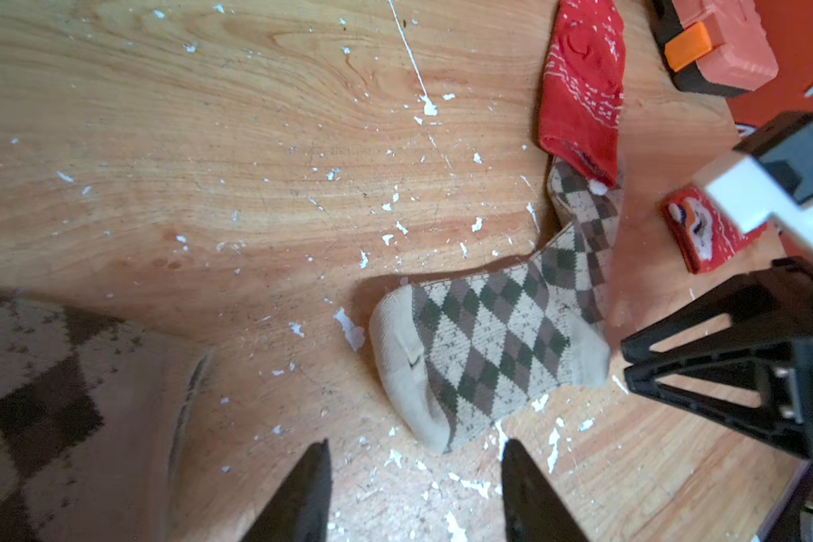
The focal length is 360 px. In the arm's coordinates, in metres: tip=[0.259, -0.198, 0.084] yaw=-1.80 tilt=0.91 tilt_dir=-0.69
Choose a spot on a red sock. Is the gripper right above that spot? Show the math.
Red sock: at (582, 79)
Spot straight below the gripper: (334, 431)
Offset right in the image ≈ 0.192 m
Offset up in the image ≈ 0.243 m
Image right, in the arm's axes = (cos(yaw), sin(yaw)) = (cos(-1.80), sin(-1.80)) = (-0.227, -0.974)
Image up, in the arm's axes = (-sin(yaw), cos(yaw)) = (0.974, -0.227)
Move = offset right × image right + offset up × image up = 0.192 × (-0.227, -0.974) + 0.243 × (0.974, -0.227) = (0.193, -0.242) m
New position = tip + move = (0.259, -0.198) + (0.193, -0.242) = (0.452, -0.440) m
Length of the move = √(0.193² + (-0.242)²) = 0.310 m
Lined up (within 0.02 m)? 0.310 ≥ 0.02, so no
